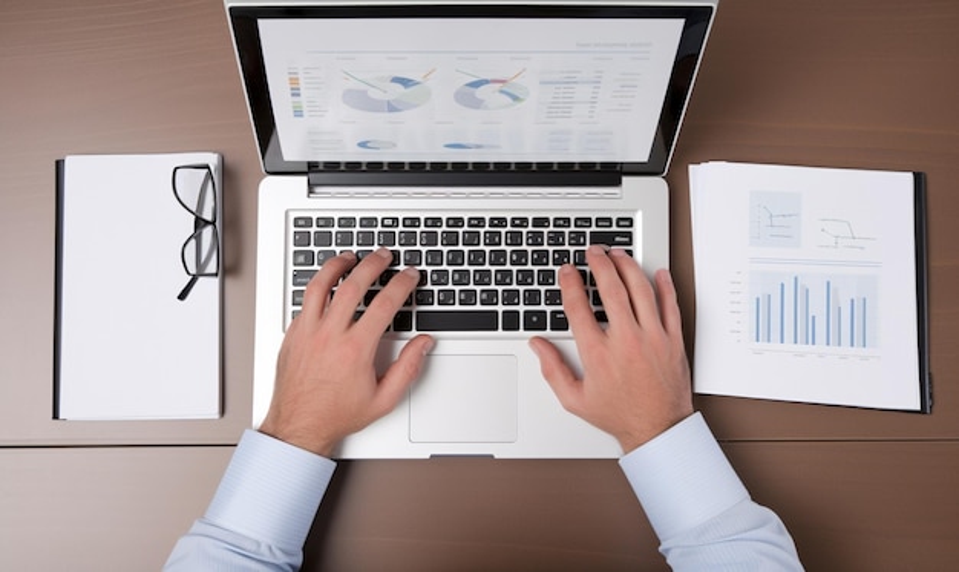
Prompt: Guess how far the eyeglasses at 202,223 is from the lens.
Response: approximately 72.4 cm

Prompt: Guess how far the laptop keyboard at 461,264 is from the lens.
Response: approximately 71.5 cm

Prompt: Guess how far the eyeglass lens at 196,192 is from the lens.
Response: approximately 73.1 cm

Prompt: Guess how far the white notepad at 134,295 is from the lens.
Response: approximately 71.9 cm

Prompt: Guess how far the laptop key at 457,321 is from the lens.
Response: approximately 70.8 cm

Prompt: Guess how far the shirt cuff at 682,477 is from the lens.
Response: approximately 66.3 cm

